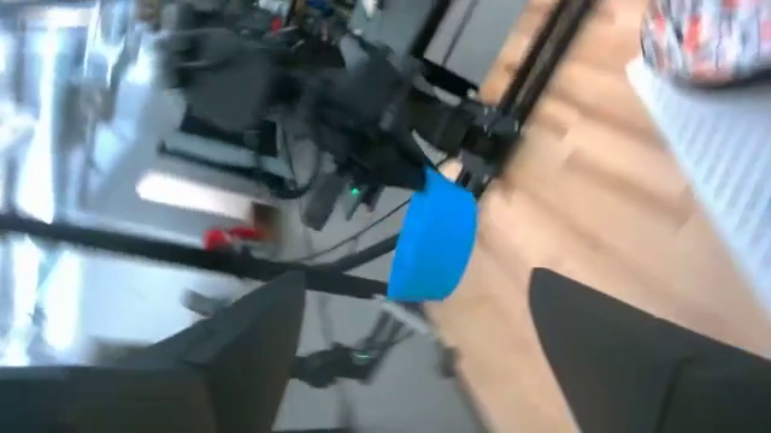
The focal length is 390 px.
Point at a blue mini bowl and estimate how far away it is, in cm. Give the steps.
Location: (435, 245)
Endpoints: (416, 301), (455, 185)
Size in pixels = sqrt((455 - 416)^2 + (301 - 185)^2) = 122 px
Actual size: about 9.6 cm
Depth = focal length * actual size / size in pixels = 390 * 9.6 / 122 = 30.7 cm
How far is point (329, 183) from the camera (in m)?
0.313
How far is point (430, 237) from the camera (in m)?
0.286
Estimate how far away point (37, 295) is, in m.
4.555
